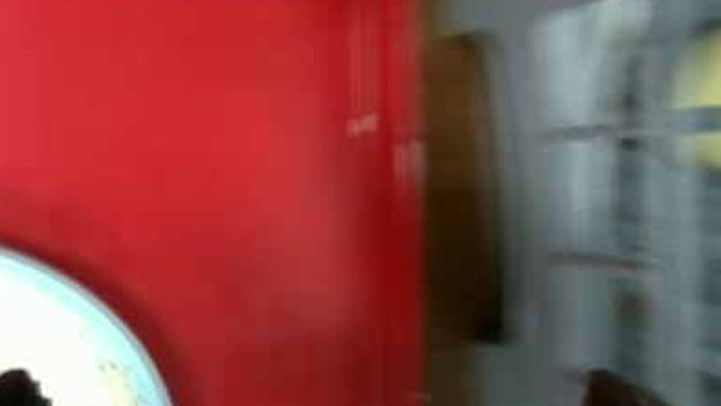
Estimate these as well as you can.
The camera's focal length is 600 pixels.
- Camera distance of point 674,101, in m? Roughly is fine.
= 0.21
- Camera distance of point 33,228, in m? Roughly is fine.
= 0.20
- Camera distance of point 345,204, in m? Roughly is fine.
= 0.26
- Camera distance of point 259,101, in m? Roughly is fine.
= 0.24
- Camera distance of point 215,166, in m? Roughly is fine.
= 0.23
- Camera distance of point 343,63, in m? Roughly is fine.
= 0.26
